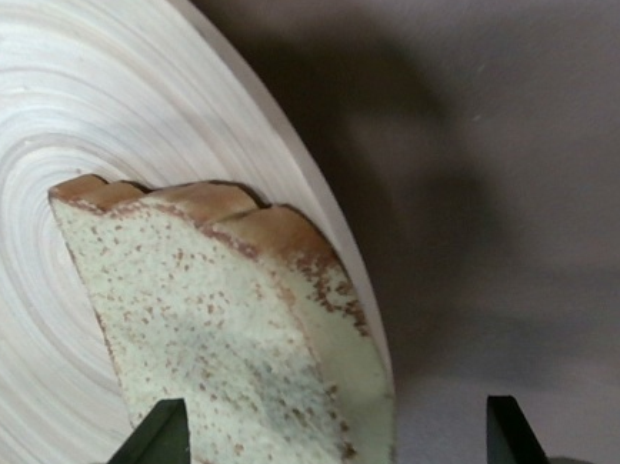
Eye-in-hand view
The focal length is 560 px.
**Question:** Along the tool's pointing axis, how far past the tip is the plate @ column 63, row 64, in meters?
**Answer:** Around 0.041 meters to go.

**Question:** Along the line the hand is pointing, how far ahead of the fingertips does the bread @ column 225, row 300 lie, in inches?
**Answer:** Estimated 0.2 inches.

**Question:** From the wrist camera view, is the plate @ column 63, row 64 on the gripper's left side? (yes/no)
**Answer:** yes

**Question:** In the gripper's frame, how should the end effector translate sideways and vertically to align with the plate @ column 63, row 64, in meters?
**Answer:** Shift 0.097 meters left and 0.107 meters up.

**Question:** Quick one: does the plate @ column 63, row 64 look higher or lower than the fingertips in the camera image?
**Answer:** In the camera image, the plate @ column 63, row 64 appears higher than the fingertips.

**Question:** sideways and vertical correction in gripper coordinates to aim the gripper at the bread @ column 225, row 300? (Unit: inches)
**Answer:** It's 1.3 inches left and 1.3 inches up.

